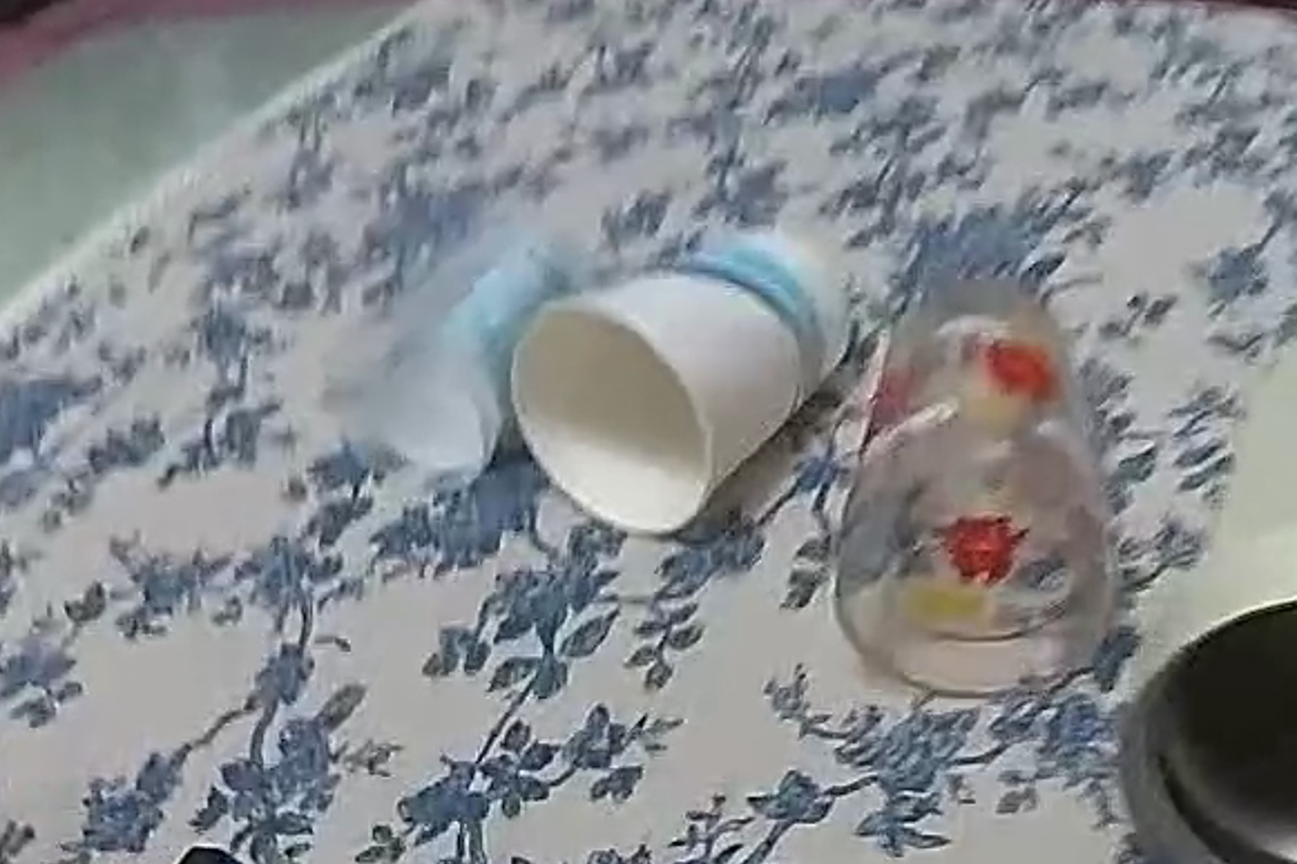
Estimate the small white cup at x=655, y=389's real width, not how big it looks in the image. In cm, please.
The small white cup at x=655, y=389 is approximately 6.0 cm in width.

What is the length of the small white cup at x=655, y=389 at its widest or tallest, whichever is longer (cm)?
The length of the small white cup at x=655, y=389 is about 10.0 cm.

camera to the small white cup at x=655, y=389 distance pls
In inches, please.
Looking through the camera, the small white cup at x=655, y=389 is about 14.6 in away.

